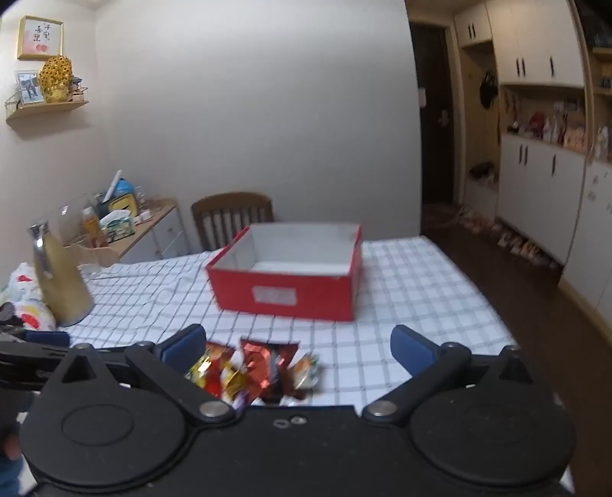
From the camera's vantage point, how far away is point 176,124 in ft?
3.905

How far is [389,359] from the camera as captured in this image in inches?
16.33

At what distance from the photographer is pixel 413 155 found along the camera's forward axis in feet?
4.238

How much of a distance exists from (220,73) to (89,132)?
72.4 cm

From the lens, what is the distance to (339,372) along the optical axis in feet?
1.344

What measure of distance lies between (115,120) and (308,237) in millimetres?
1299

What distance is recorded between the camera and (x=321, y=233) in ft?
2.161

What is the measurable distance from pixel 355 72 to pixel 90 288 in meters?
1.389

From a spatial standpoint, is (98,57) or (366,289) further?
(98,57)

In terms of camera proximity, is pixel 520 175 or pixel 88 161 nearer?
pixel 88 161

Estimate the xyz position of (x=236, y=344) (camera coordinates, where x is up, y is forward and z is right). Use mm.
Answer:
(-151, 488, -114)

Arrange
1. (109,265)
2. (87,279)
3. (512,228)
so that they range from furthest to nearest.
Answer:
(512,228) → (109,265) → (87,279)

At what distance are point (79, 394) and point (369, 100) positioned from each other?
1.417 meters

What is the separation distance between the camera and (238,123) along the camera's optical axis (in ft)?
3.974

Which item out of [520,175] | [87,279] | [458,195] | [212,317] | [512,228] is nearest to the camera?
[212,317]

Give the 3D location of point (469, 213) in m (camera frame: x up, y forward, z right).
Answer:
(0.490, 2.555, 1.764)

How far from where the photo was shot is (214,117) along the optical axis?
46.85 inches

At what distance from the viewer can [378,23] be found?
0.963 m

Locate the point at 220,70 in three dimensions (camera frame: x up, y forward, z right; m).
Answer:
(0.889, 1.078, -0.372)

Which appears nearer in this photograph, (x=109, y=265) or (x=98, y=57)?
(x=109, y=265)

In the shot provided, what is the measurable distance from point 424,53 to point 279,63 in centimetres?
222.1

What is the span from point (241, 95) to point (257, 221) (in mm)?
622

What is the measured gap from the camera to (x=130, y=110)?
1.124 metres
